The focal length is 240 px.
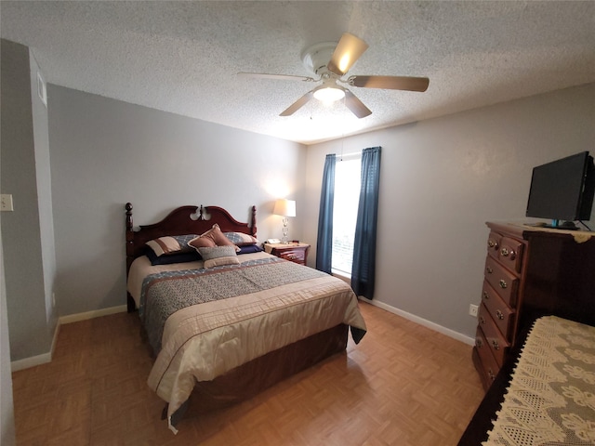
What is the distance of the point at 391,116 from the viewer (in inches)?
113

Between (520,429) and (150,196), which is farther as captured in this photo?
(150,196)

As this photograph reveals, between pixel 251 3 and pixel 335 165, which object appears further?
pixel 335 165

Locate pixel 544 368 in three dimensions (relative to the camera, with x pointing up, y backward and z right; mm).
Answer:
(-527, -881, 894)

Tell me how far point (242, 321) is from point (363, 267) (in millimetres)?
2274

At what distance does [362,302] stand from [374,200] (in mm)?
1485

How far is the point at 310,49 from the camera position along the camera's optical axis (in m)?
1.62

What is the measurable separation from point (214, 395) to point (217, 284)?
829mm

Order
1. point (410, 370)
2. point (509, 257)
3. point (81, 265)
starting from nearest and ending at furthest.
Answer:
point (509, 257), point (410, 370), point (81, 265)

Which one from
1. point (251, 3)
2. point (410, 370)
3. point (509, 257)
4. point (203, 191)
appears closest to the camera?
point (251, 3)

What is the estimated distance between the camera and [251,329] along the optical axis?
65.1 inches

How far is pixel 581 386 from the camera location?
0.79m

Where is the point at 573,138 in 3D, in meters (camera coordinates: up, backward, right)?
(0.69, -1.98, 2.25)

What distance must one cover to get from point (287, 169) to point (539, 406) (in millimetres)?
3960

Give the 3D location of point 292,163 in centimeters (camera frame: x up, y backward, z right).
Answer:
(105, -433, -9)

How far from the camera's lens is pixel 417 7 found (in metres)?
1.28

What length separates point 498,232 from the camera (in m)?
1.81

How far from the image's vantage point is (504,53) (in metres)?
1.61

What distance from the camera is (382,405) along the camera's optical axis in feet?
5.75

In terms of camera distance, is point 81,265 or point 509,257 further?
point 81,265

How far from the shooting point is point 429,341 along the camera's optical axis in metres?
2.59

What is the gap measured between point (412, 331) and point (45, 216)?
3.81 meters

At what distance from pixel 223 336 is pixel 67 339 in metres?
1.96
